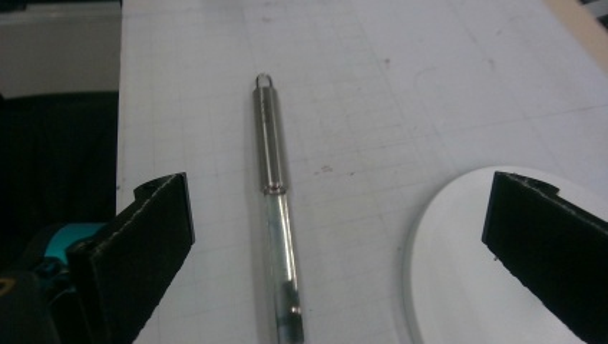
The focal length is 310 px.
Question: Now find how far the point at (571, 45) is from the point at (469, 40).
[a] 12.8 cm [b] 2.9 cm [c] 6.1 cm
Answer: a

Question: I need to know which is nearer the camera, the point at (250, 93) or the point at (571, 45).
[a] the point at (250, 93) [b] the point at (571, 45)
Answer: a

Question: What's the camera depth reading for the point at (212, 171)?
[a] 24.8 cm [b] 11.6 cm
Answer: a

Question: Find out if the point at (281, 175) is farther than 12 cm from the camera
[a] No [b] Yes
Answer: b

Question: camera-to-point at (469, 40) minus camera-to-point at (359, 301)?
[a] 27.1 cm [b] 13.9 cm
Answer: b

